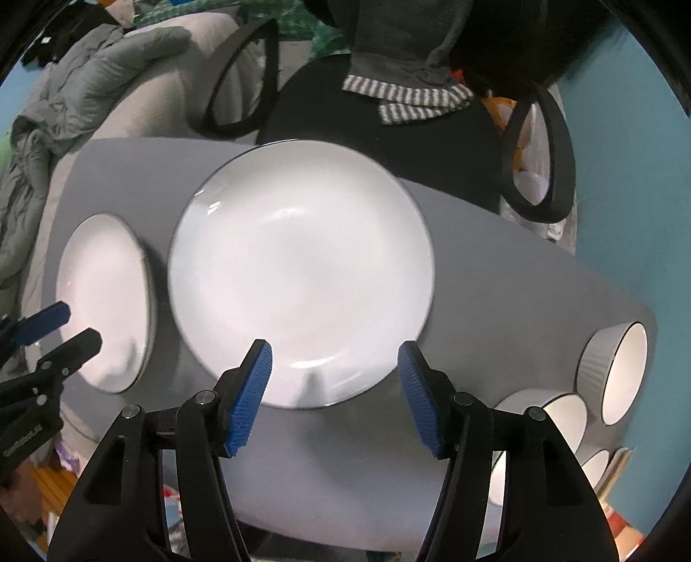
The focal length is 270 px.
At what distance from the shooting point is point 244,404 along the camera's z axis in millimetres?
79

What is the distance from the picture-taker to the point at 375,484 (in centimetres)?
18.9

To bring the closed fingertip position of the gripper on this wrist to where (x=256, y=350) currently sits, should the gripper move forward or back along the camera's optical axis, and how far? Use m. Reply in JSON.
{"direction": "back", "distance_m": 0.025}

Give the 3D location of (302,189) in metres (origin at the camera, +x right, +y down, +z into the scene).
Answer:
(-0.020, -0.060, 0.166)

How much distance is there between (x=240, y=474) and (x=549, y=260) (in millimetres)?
355

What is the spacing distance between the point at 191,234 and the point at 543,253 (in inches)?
11.38

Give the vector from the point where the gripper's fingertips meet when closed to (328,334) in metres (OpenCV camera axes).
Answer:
(-0.005, -0.001, 0.043)

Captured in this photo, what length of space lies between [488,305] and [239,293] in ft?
0.630

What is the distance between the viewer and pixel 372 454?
0.190 meters

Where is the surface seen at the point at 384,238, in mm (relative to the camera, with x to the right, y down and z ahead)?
(31, -25, 160)

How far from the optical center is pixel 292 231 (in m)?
0.177

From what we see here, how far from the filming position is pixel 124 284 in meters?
0.197

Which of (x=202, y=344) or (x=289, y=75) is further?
(x=289, y=75)

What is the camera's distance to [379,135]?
421mm

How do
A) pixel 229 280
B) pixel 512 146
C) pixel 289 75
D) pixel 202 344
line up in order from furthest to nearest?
pixel 289 75 > pixel 512 146 > pixel 229 280 > pixel 202 344

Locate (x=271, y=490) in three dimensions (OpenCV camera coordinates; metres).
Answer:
(-0.060, 0.204, 0.192)

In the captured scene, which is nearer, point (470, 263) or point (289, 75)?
point (470, 263)

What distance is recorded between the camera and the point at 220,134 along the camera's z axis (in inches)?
13.35

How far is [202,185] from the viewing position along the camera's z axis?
15.0 centimetres

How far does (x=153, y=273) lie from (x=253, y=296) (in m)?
0.111

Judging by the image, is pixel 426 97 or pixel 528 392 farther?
pixel 426 97

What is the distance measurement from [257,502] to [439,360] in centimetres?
23.1

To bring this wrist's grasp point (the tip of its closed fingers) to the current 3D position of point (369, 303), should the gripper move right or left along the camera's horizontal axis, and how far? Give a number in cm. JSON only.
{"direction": "right", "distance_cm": 2.1}

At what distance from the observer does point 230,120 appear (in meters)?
0.832

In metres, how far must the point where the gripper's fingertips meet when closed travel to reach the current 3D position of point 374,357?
0.032

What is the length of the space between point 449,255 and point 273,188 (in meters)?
0.138

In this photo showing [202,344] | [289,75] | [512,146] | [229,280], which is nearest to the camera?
[202,344]
